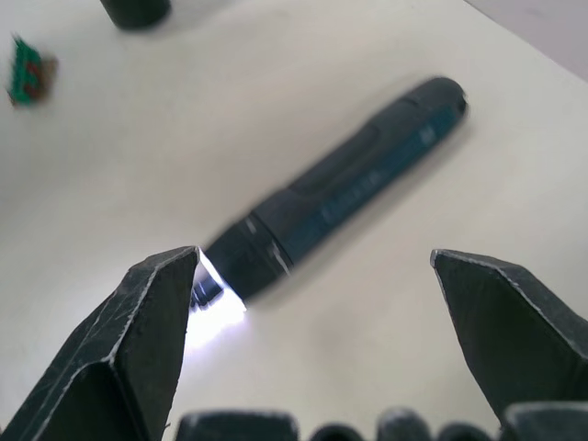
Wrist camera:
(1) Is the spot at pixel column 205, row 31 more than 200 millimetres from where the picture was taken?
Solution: Yes
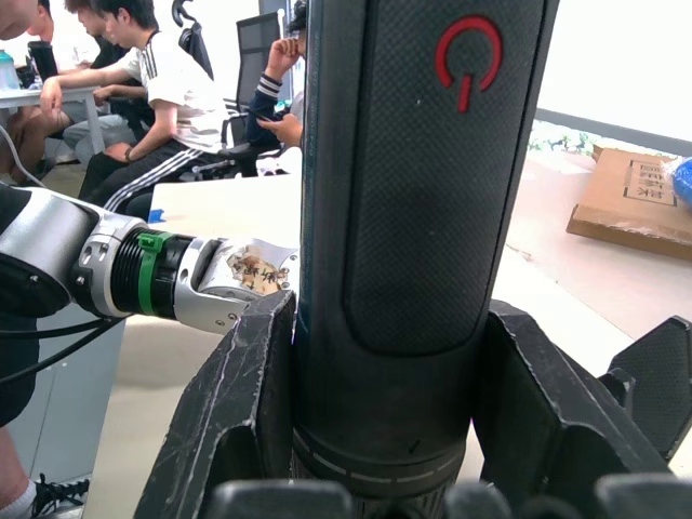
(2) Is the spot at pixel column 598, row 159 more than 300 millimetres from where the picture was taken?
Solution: Yes
